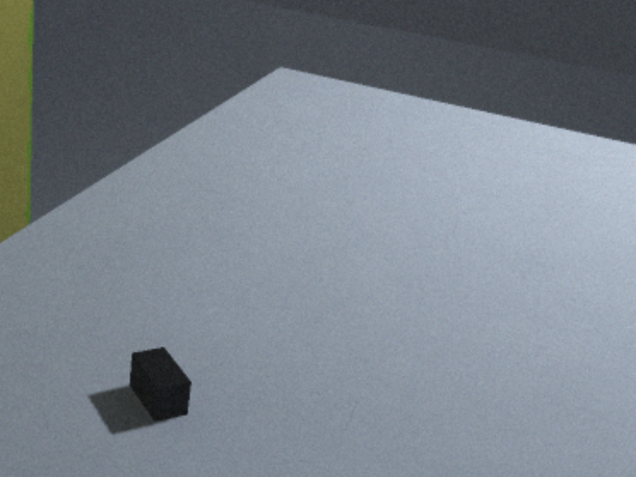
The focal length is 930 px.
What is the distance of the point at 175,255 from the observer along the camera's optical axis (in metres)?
0.62

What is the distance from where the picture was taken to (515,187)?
2.713 feet

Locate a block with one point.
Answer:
[159, 383]

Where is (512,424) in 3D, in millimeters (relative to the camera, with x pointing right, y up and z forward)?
(101, -99, 508)

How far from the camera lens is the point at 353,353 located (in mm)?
545

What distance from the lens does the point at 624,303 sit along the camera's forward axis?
2.163 ft

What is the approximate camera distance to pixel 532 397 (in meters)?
0.54

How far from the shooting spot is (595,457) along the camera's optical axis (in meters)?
0.50

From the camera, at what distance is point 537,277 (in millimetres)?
674

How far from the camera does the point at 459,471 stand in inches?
18.31
